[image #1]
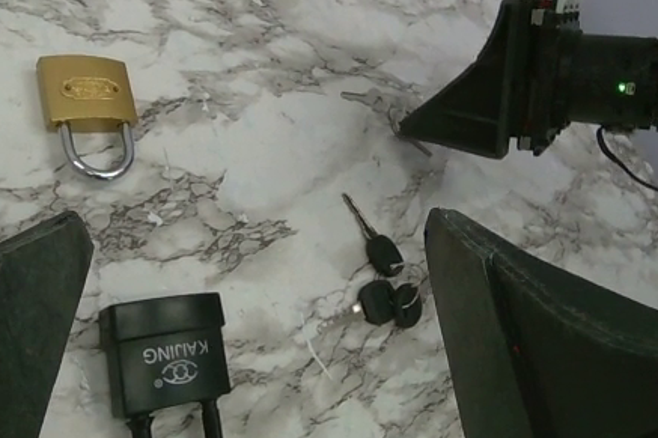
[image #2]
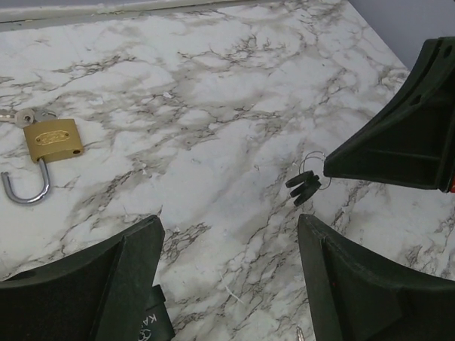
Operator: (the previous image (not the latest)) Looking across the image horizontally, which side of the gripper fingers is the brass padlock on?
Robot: left
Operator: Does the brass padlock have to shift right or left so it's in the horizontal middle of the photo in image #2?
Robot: right
